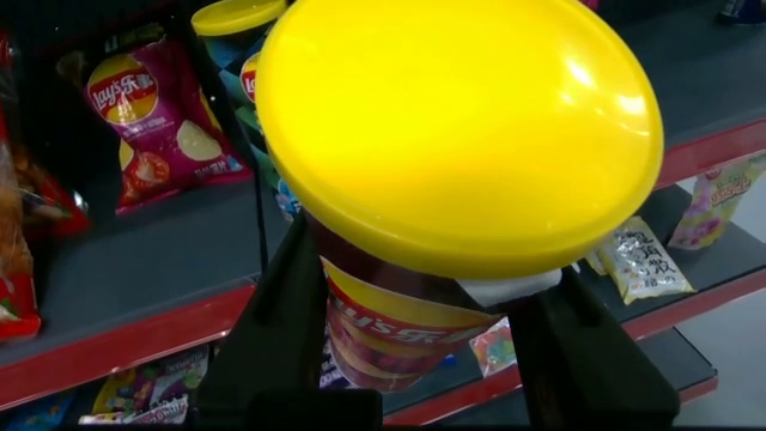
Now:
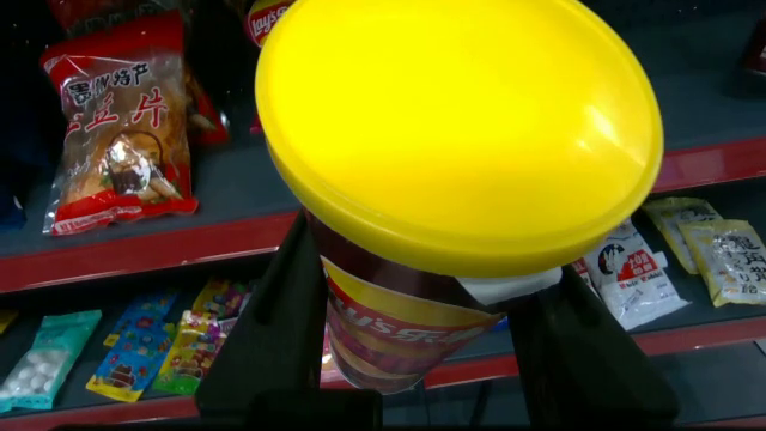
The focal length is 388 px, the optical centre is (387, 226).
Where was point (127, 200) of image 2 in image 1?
out of view
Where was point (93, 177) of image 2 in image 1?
out of view
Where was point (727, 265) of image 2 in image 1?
[629, 261]
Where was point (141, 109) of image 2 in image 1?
out of view
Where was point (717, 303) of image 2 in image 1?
[627, 301]
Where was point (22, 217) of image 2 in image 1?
out of view
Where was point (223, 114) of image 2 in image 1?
[77, 195]
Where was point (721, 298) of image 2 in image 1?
[629, 295]
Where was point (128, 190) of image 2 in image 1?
out of view
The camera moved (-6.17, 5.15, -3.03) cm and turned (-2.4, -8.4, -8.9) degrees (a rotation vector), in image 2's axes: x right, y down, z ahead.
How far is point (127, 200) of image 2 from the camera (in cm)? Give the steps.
Same point in image 1: out of view, so can't triangulate
Depth ≈ 42.8 cm
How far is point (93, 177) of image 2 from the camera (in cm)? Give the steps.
Same point in image 1: out of view, so can't triangulate
Depth ≈ 43.5 cm
